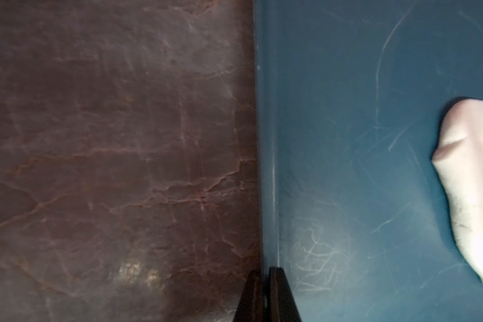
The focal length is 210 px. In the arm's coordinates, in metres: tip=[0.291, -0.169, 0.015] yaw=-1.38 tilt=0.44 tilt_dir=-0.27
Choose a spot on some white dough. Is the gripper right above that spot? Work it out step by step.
White dough: pixel (471, 199)
Spot straight below the gripper: (265, 275)
Gap right in the picture ≈ 0.101 m
Gap up in the picture ≈ 0.030 m
Picture right, in the arm's axes = (cos(yaw), sin(yaw)) = (cos(-1.38), sin(-1.38)) = (0.190, -0.982)
Picture up, in the arm's axes = (-sin(yaw), cos(yaw)) = (0.982, 0.190)
Move = gap right * picture right + gap up * picture up = 0.101 * (0.190, -0.982) + 0.030 * (0.982, 0.190) = (0.049, -0.093) m
Goal = tip + move = (0.291, -0.169) + (0.049, -0.093) = (0.340, -0.262) m
Length of the move = sqrt(0.049^2 + (-0.093)^2) = 0.105 m
Lined up (within 0.02 m)? 0.105 >= 0.02, so no
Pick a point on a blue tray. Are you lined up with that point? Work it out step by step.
Blue tray: pixel (342, 101)
Spot straight below the gripper: (265, 275)
Gap right in the picture ≈ 0.034 m
Gap up in the picture ≈ 0.074 m
Picture right, in the arm's axes = (cos(yaw), sin(yaw)) = (cos(-1.38), sin(-1.38)) = (0.190, -0.982)
Picture up, in the arm's axes = (-sin(yaw), cos(yaw)) = (0.982, 0.190)
Move = gap right * picture right + gap up * picture up = 0.034 * (0.190, -0.982) + 0.074 * (0.982, 0.190) = (0.079, -0.019) m
Goal = tip + move = (0.291, -0.169) + (0.079, -0.019) = (0.370, -0.188) m
Length of the move = sqrt(0.079^2 + (-0.019)^2) = 0.081 m
Lined up (within 0.02 m)? 0.081 >= 0.02, so no
